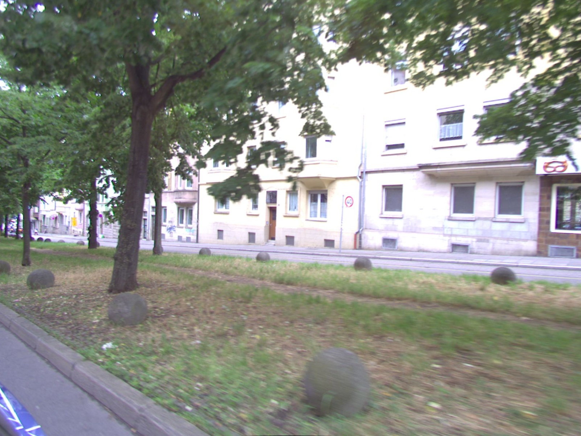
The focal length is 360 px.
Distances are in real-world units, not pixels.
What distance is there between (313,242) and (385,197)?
5.34m

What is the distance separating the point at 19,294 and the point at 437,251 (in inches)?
638

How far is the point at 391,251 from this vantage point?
19098 millimetres

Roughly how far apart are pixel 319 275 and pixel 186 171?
14.3 feet

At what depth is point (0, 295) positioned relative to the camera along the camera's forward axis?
7.38 m

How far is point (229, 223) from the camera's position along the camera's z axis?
93.3 feet

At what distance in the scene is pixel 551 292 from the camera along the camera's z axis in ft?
22.3

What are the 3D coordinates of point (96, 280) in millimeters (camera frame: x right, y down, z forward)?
(-4859, 1511, 9070)

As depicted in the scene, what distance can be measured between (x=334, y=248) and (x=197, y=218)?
1475 centimetres

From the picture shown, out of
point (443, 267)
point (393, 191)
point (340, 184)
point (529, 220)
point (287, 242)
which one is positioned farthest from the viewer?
point (287, 242)

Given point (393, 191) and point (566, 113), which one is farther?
point (393, 191)

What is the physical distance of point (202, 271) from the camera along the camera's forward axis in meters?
10.4

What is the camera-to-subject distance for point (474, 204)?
1670 cm

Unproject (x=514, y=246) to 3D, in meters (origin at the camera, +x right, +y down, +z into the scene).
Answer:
(9.52, 1.16, 15.43)

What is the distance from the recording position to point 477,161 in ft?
51.9

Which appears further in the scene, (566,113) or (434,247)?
(434,247)

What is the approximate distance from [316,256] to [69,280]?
487 inches

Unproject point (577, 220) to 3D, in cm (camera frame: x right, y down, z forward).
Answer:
(1295, 10, 1637)

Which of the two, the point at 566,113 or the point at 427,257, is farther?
the point at 427,257

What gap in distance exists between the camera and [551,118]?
5440 mm

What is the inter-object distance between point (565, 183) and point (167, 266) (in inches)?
603

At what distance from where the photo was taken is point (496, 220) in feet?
52.2

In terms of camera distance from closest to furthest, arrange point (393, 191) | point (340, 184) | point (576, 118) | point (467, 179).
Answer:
point (576, 118)
point (467, 179)
point (393, 191)
point (340, 184)
